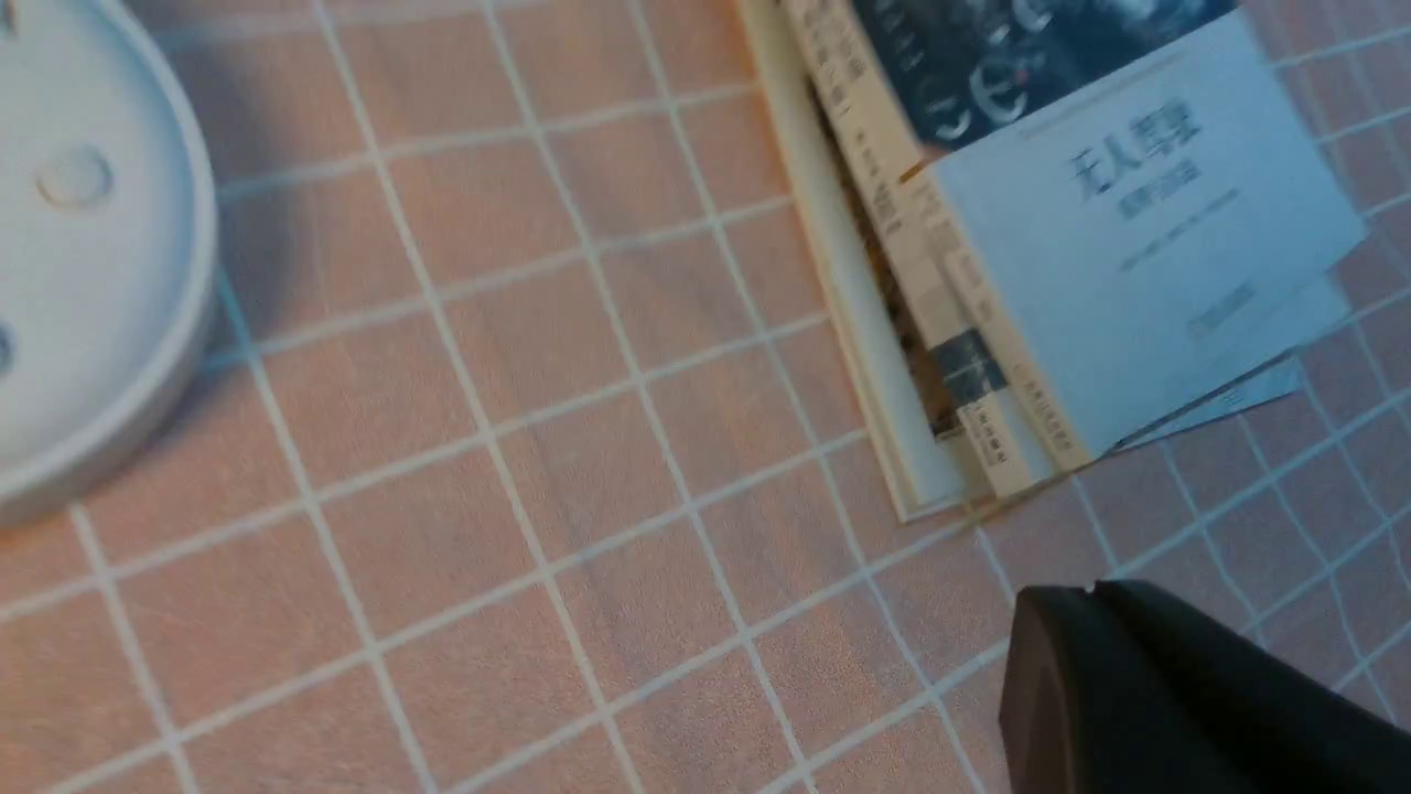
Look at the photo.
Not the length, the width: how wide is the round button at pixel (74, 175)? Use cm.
My estimate is 1.4 cm.
